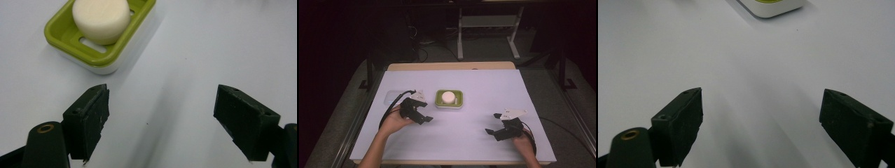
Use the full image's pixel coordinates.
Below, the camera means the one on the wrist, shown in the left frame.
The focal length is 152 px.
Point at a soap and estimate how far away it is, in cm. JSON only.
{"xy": [101, 16], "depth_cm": 16.4}
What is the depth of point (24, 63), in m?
0.195
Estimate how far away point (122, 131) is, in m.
0.167
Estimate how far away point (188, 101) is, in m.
0.181
